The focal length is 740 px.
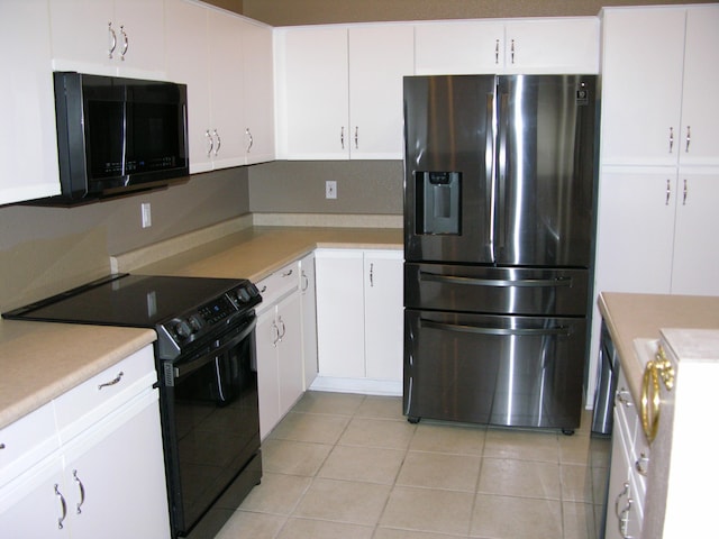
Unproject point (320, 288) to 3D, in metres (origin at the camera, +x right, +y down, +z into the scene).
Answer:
(-0.22, 0.10, 4.14)

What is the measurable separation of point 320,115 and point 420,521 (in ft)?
7.68

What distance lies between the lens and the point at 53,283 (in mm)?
2814

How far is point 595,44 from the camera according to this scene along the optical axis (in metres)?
3.82

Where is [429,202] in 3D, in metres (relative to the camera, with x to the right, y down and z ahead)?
(0.35, -0.34, 3.70)

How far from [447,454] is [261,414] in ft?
3.02

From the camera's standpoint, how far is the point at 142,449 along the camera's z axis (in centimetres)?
233

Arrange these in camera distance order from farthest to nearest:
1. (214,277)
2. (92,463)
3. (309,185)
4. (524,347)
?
(309,185)
(524,347)
(214,277)
(92,463)

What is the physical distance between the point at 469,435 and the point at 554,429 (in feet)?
1.47

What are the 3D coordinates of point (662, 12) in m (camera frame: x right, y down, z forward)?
(1.47, -1.25, 3.58)

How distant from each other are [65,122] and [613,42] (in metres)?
2.64

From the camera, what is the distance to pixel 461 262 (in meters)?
3.68

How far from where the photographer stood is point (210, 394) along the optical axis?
267cm

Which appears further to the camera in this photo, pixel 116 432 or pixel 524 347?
pixel 524 347

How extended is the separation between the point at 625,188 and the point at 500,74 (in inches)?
33.7

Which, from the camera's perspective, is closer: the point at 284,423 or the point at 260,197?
the point at 284,423

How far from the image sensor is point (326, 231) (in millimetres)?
4520

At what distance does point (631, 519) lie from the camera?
1.87 m

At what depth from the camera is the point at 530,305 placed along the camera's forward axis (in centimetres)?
364

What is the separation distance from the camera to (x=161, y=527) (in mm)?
2465

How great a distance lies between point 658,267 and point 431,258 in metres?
1.17

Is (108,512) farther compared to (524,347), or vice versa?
(524,347)

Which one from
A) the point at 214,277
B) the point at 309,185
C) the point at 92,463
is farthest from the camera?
the point at 309,185
